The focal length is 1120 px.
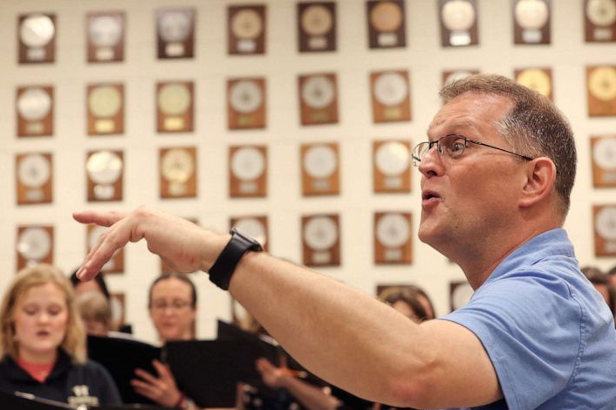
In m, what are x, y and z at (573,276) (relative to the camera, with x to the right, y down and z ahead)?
(0.38, 0.10, 1.61)

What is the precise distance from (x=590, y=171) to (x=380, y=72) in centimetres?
148

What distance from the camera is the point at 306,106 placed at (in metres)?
7.30

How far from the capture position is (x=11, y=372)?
412cm

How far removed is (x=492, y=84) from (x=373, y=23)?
18.6 feet

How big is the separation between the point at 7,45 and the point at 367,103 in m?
2.44

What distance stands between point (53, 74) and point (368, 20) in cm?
212

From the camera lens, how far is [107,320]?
5.36 metres

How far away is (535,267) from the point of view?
1.60m

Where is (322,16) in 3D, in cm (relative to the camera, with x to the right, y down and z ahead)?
(9, -124, 741)

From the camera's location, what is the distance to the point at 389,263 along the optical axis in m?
7.09

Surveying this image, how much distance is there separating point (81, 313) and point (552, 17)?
382 centimetres

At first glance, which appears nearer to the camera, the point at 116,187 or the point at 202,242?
the point at 202,242

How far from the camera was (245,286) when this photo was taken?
4.69 feet

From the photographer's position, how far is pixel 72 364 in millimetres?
4235

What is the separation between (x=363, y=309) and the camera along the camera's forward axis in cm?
137

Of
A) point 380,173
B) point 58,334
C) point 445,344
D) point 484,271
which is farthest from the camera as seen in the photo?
point 380,173

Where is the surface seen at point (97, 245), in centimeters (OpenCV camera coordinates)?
(-29, 5, 152)

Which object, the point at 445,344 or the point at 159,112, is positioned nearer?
the point at 445,344

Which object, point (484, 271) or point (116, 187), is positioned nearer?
point (484, 271)

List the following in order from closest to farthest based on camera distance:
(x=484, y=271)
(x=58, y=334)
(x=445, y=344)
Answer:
(x=445, y=344), (x=484, y=271), (x=58, y=334)

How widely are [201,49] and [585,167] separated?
2.61 metres

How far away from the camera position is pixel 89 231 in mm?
7213
